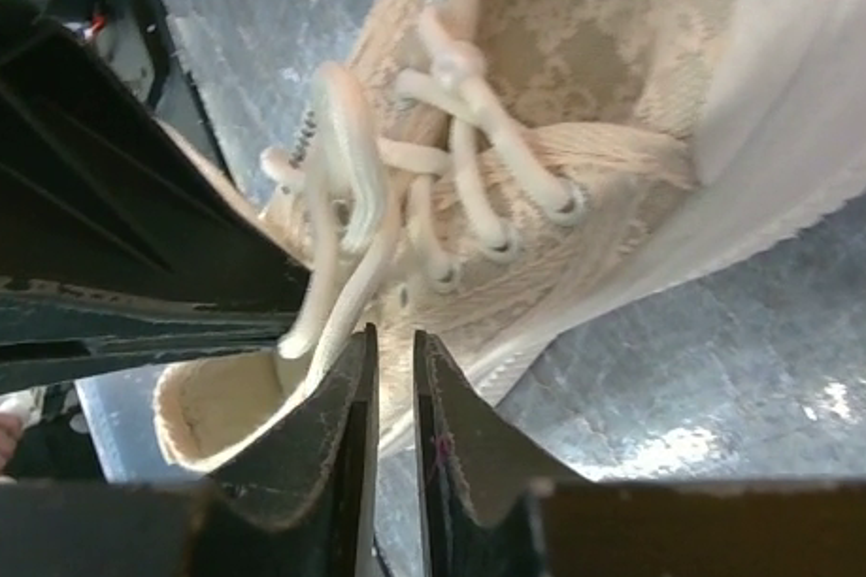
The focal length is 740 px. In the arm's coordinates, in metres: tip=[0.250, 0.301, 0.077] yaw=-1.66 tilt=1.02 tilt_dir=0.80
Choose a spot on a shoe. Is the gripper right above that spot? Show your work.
Shoe: at (666, 21)
Spot straight below the gripper: (605, 280)
Gap right in the picture ≈ 0.042 m
Gap up in the picture ≈ 0.064 m
Picture right, in the arm's axes = (cos(yaw), sin(yaw)) = (cos(-1.66), sin(-1.66)) = (-0.089, -0.996)
Picture up, in the arm's axes = (-sin(yaw), cos(yaw)) = (0.996, -0.089)
Move = gap right * picture right + gap up * picture up = 0.042 * (-0.089, -0.996) + 0.064 * (0.996, -0.089) = (0.060, -0.048) m
Goal = tip + move = (0.250, 0.301) + (0.060, -0.048) = (0.310, 0.253) m
Distance to move = sqrt(0.060^2 + (-0.048)^2) = 0.077 m
Lined up (within 0.02 m)? 0.077 >= 0.02, so no
